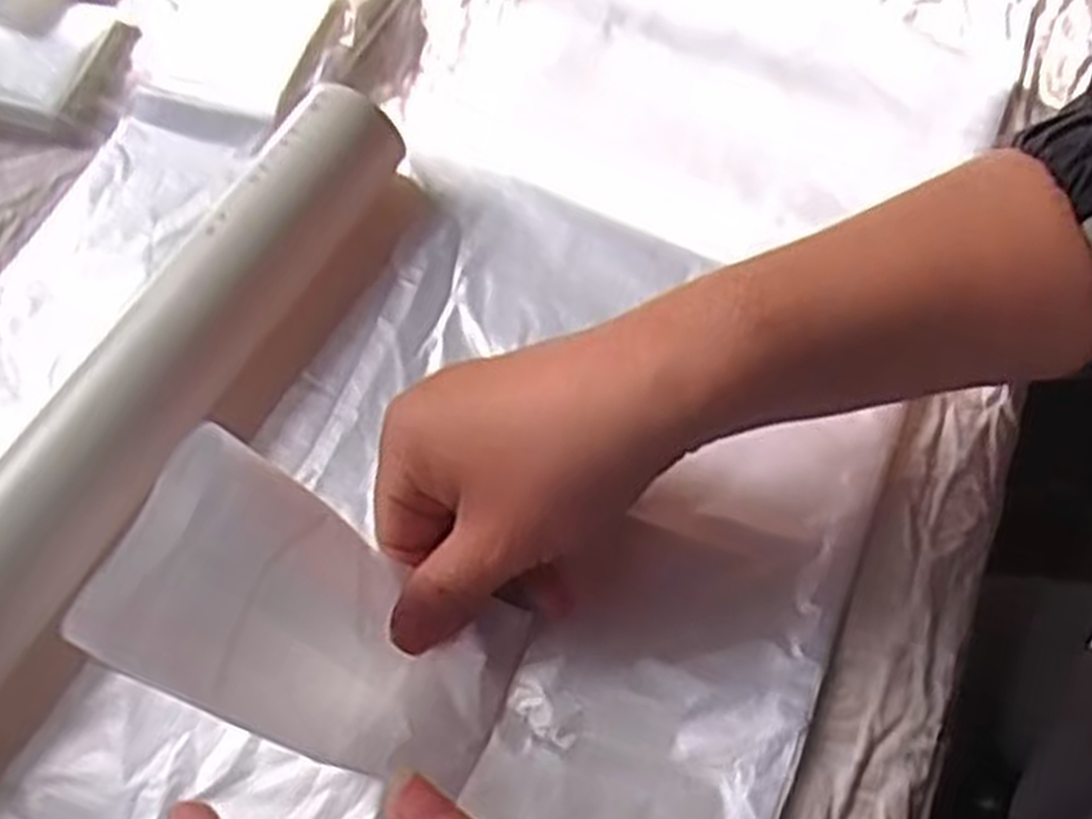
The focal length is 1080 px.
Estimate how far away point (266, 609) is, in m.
0.278
